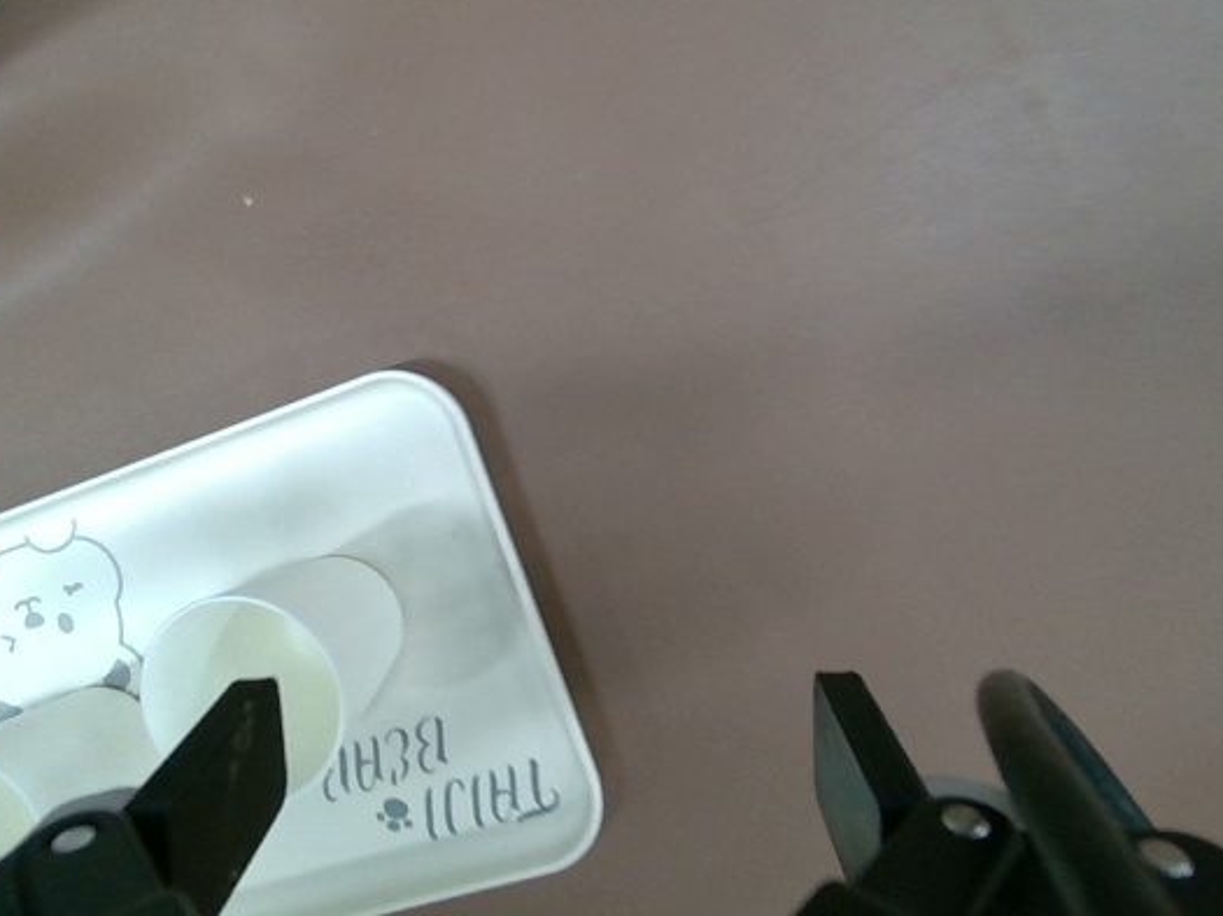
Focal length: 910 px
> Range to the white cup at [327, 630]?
31.9 cm
